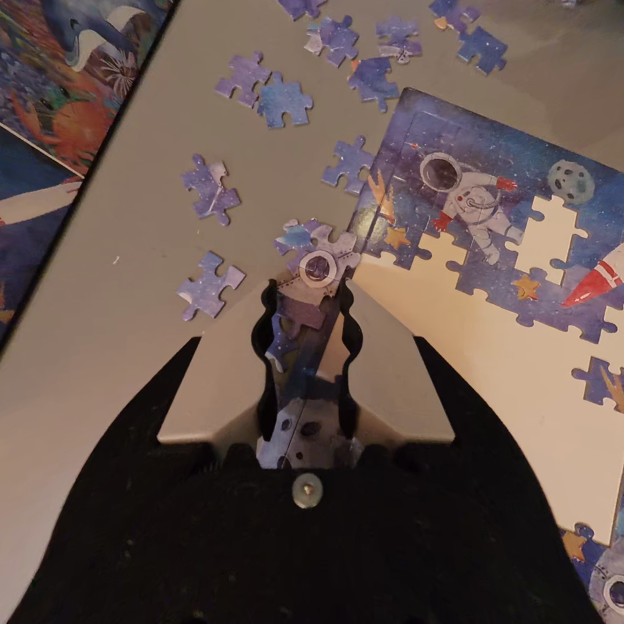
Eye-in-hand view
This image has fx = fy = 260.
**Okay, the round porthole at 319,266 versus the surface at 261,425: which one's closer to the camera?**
The surface at 261,425

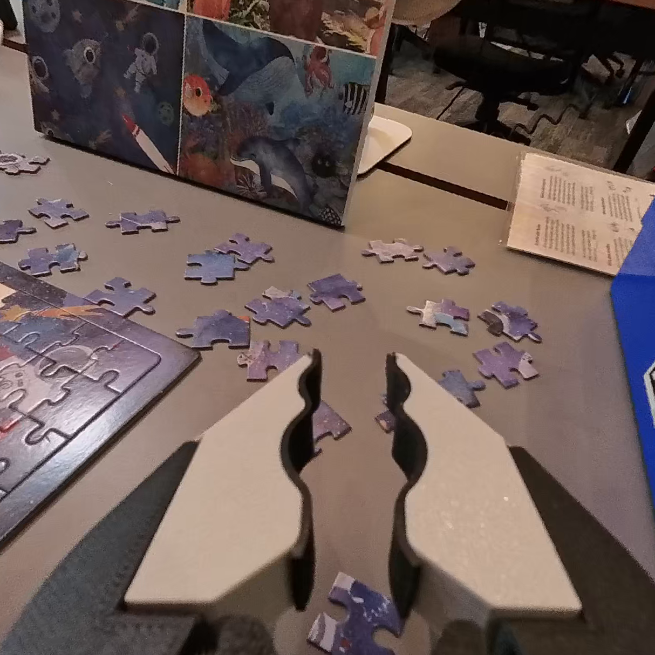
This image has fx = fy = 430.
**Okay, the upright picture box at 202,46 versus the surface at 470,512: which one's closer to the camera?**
The surface at 470,512

